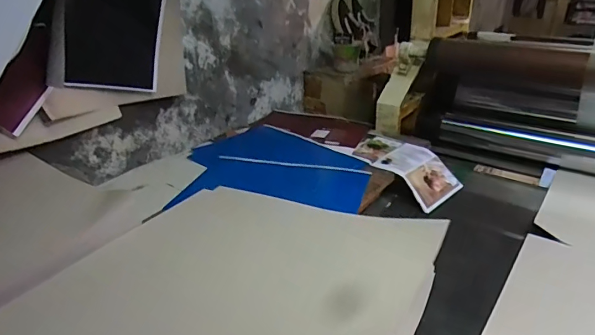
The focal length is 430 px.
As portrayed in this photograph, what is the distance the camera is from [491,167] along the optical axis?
1.357 meters

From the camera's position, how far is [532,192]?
3.860 feet

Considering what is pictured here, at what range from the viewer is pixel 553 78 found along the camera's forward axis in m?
1.172

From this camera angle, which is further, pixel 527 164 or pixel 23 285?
pixel 527 164

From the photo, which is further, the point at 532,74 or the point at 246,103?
the point at 246,103

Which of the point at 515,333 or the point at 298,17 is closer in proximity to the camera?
the point at 515,333

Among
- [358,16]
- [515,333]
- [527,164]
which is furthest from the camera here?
[358,16]

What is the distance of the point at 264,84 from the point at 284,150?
0.350 m

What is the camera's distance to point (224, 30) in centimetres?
136.5

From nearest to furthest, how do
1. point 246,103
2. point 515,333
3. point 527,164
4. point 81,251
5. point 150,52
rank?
point 81,251, point 515,333, point 150,52, point 527,164, point 246,103

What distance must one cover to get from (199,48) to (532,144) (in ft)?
3.512

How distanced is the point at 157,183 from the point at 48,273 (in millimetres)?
472

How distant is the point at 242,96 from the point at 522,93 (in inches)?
34.93

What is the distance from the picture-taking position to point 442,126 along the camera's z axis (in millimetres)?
1439

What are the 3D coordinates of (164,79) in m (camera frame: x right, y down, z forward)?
(-0.363, -0.241, 1.179)

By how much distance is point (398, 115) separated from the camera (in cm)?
136.4

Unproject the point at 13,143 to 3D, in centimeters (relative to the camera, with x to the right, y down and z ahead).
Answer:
(-60.6, -5.1, 92.1)

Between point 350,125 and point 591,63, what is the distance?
674 millimetres

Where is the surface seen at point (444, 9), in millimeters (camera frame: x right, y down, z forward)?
(506, -542, 1483)

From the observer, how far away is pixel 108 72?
1.025m

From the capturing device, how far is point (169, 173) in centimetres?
113.8

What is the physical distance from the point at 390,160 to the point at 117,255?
75.4 cm

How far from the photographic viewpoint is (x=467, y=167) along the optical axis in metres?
1.372
